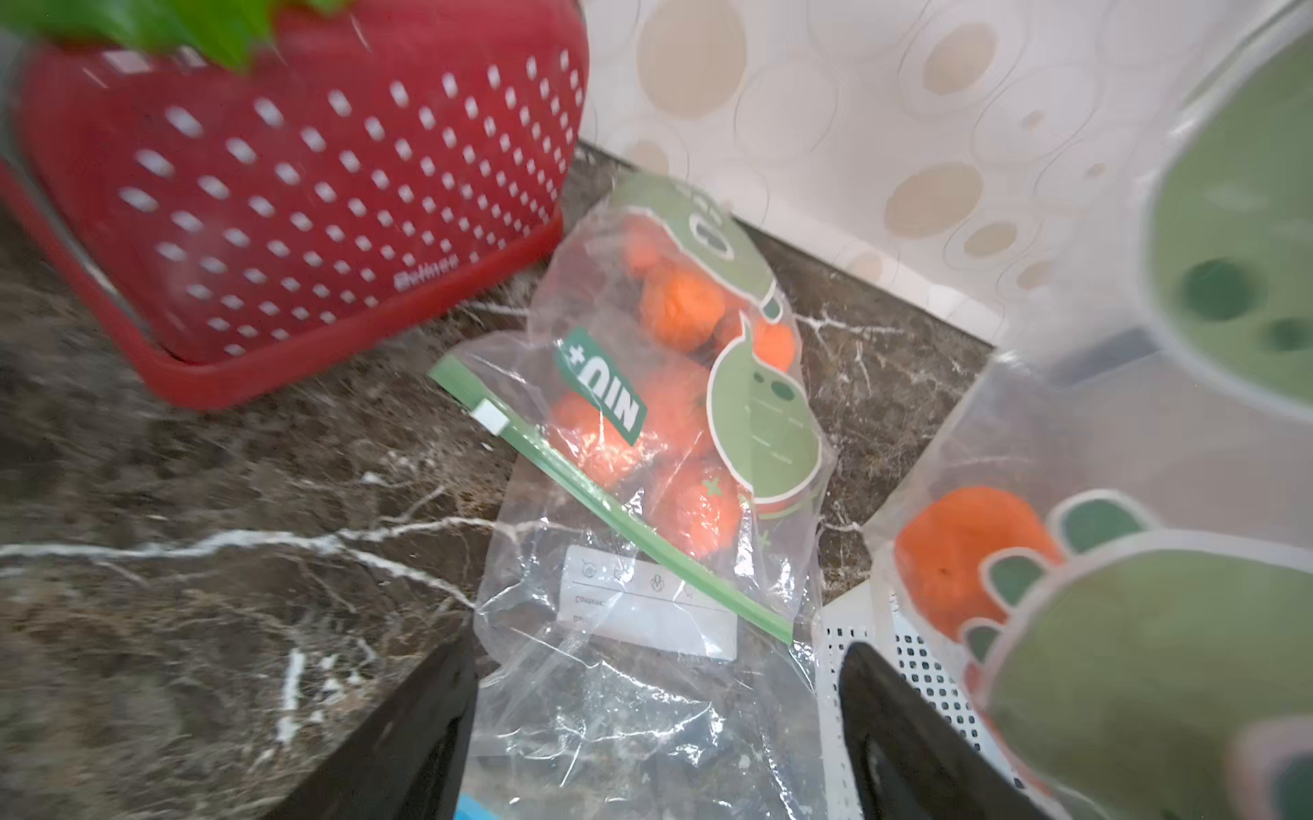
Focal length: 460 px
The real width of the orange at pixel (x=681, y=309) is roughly 53 mm.
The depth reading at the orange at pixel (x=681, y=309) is 296 mm.
